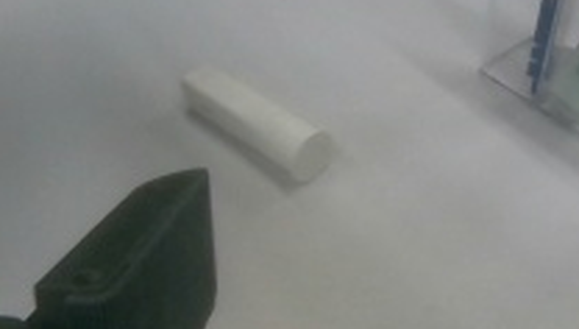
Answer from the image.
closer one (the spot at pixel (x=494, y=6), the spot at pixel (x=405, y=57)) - The spot at pixel (x=494, y=6).
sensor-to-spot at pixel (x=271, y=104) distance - 298 mm.
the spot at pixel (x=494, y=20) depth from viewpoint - 307 mm.
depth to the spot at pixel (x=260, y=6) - 399 mm.
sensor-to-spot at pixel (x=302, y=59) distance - 357 mm.
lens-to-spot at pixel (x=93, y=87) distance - 355 mm.
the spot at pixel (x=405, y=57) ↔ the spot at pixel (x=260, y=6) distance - 107 mm.
